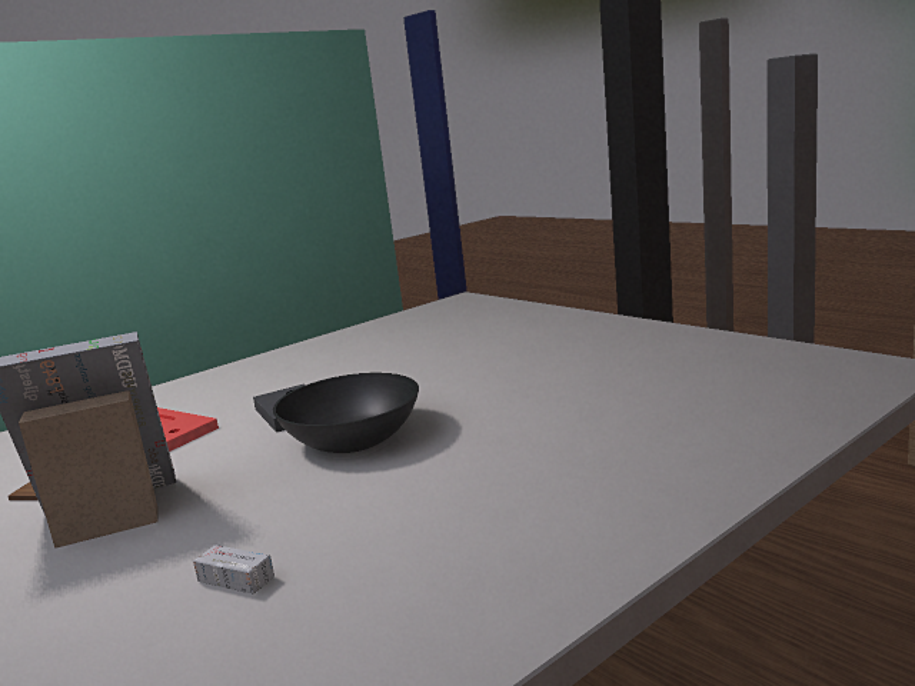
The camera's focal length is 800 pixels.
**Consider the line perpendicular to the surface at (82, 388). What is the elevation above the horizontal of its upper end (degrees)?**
roughly 22°

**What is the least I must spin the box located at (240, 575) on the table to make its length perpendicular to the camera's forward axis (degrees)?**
roughly 27°

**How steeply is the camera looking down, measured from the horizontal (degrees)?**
roughly 16°

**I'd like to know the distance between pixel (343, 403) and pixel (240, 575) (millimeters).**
roughly 335 mm

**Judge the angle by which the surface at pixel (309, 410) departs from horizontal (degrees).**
roughly 53°

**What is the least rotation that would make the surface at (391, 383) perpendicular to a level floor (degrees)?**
roughly 24°

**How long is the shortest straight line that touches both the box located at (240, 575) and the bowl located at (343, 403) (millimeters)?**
roughly 171 mm

